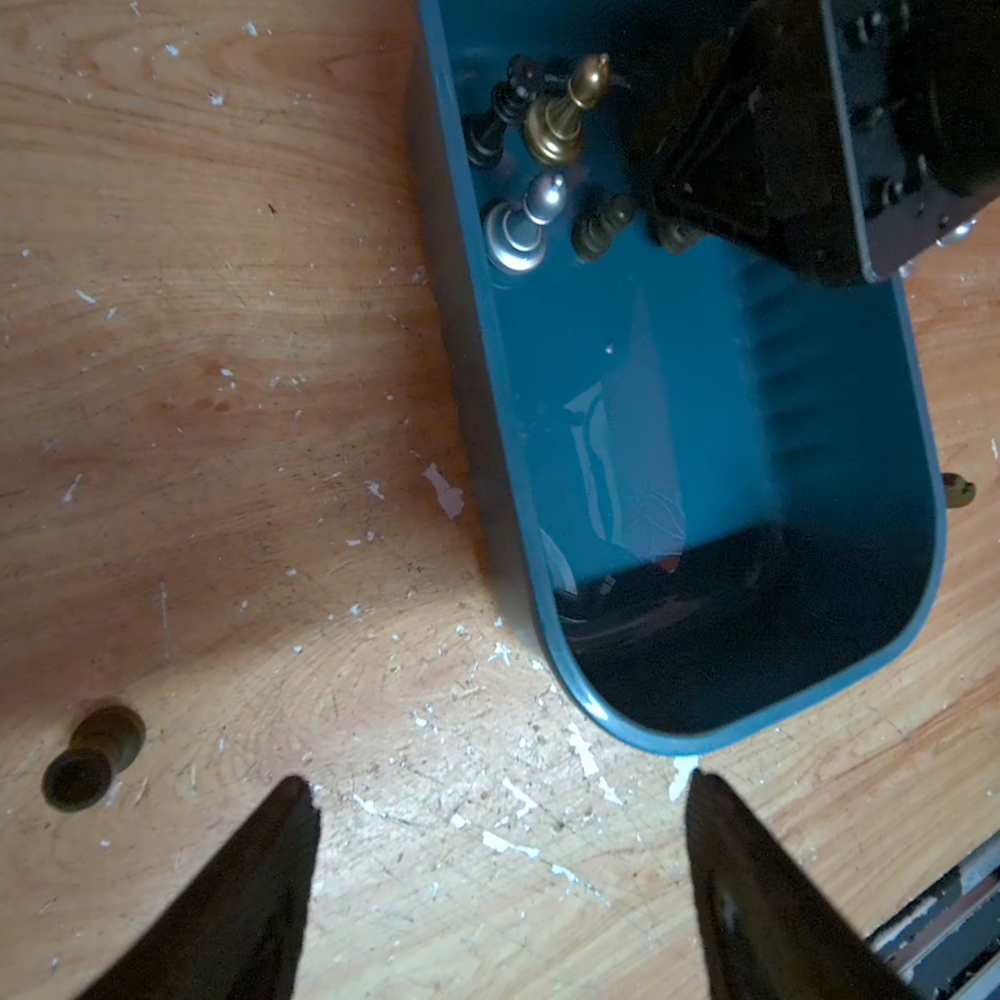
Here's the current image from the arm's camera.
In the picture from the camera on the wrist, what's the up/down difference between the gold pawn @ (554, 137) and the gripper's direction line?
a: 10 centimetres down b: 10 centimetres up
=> b
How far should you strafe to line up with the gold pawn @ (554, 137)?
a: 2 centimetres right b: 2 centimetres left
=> a
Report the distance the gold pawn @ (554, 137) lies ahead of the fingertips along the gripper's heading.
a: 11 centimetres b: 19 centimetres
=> b
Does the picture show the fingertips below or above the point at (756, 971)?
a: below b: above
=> b
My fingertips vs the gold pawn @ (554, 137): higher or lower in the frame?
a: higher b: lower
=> b
